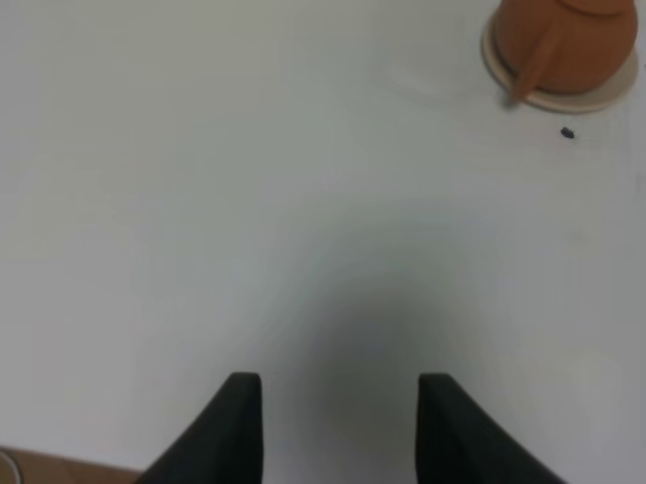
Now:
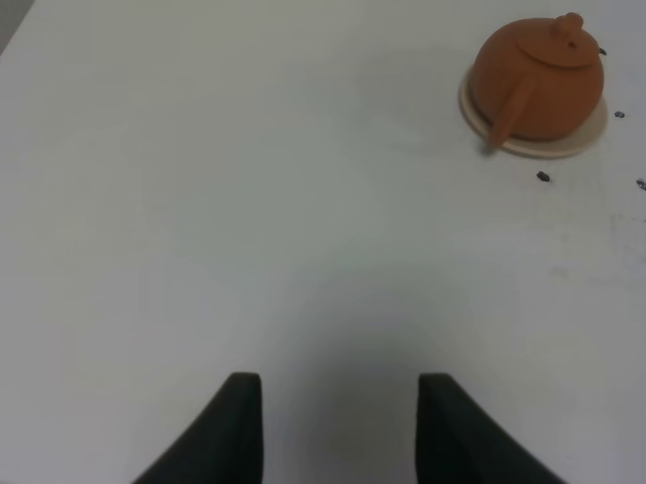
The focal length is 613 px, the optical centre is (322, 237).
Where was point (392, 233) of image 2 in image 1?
[405, 190]
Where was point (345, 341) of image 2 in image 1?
[353, 303]
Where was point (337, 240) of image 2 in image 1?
[347, 197]
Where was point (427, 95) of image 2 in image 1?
[447, 41]
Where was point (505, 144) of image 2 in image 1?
[528, 97]
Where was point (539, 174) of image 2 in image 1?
[563, 131]
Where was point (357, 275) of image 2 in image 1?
[368, 235]
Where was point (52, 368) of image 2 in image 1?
[53, 324]
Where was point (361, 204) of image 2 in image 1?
[374, 159]
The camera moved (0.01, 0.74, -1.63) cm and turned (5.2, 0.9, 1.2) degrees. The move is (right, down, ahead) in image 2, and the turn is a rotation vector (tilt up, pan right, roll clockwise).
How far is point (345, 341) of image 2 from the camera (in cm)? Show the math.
In image 1: (353, 303)
Lens distortion: small
Without the rotation = (353, 303) rotated by (-5.2, -0.9, -1.2) degrees = (346, 359)
Parallax in y = 359 - 341 = 18 px
Pixels from centre = 359 - 237 = 122 px
Depth = (focal length · move down - pixels from centre · move ahead) / parallax = (613 · 0.74 - 122 · (-1.63)) / 18 = (453.62 - (-198.86)) / 18 = 652.48 / 18 = 36.2 cm
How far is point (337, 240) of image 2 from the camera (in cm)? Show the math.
In image 1: (347, 197)
Lens distortion: small
Without the rotation = (347, 197) rotated by (-5.2, -0.9, -1.2) degrees = (337, 252)
Parallax in y = 252 - 240 = 12 px
Pixels from centre = 252 - 237 = 15 px
Depth = (focal length · move down - pixels from centre · move ahead) / parallax = (613 · 0.74 - 15 · (-1.63)) / 12 = (453.62 - (-24.45)) / 12 = 478.07 / 12 = 39.8 cm
